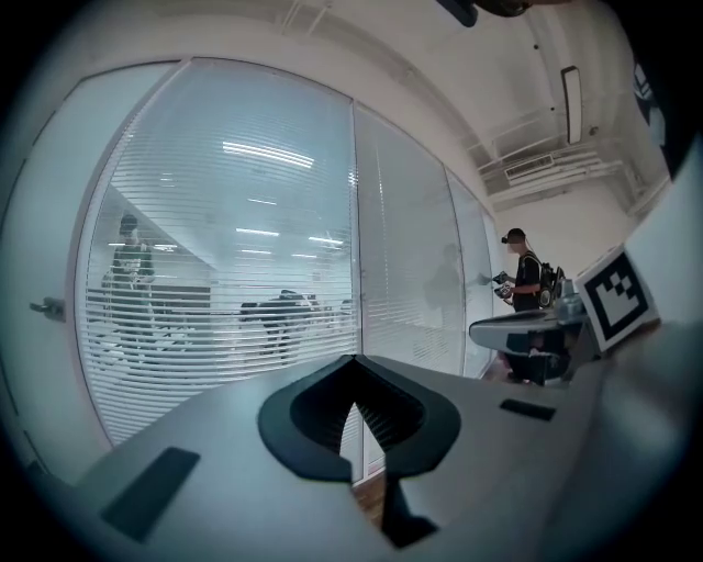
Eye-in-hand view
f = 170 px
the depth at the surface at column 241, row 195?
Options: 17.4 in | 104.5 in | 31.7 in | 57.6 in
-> 17.4 in
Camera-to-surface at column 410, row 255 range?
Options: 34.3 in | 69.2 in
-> 34.3 in
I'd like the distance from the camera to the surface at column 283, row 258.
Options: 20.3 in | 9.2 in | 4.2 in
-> 20.3 in
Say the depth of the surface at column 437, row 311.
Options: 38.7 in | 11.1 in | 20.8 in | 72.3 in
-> 38.7 in
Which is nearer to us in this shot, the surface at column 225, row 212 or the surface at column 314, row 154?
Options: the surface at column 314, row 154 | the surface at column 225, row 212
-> the surface at column 225, row 212
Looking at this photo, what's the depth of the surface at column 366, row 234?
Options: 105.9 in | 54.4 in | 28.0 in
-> 28.0 in
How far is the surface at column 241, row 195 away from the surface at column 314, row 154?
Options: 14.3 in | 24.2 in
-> 14.3 in
